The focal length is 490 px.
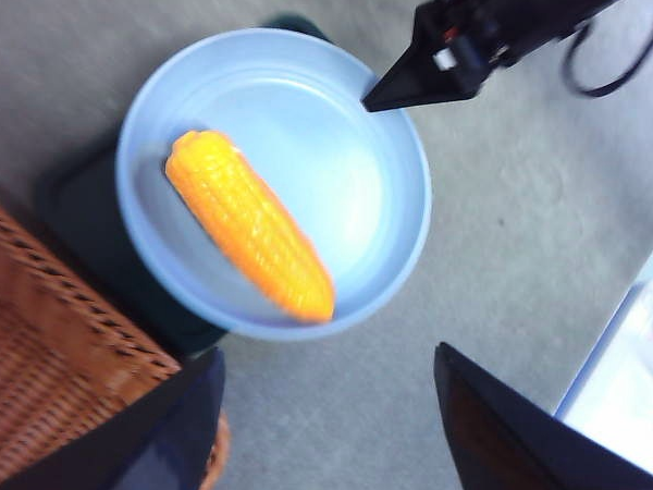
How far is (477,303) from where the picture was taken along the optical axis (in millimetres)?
414

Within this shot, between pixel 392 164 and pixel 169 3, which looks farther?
pixel 169 3

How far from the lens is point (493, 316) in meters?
0.415

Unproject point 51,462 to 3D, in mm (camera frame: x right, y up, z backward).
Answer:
(-42, -33, -76)

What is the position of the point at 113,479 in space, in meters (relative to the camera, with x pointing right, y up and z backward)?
(-0.031, -0.034, -0.073)

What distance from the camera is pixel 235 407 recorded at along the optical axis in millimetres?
345

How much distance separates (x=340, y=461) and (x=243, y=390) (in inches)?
3.35

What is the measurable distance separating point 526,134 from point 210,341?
351 mm

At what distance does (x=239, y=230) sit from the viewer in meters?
0.309

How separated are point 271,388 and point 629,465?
0.302 metres

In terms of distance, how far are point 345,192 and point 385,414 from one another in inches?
6.67

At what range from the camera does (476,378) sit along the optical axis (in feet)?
0.330

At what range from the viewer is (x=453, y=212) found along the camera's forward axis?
0.432 metres

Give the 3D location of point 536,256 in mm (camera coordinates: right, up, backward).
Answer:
(188, -10, -442)

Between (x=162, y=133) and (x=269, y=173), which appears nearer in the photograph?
(x=162, y=133)

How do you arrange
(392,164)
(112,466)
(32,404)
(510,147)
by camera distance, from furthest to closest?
(510,147), (392,164), (32,404), (112,466)

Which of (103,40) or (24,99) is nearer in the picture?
(24,99)

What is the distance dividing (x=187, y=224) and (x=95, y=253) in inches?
2.74

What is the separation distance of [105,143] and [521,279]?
357 millimetres

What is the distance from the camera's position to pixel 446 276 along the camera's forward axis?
1.356ft

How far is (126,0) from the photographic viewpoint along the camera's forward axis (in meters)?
0.412

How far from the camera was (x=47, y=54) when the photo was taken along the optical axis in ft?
1.252

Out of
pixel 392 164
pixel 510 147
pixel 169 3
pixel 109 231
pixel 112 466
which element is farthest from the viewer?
pixel 510 147
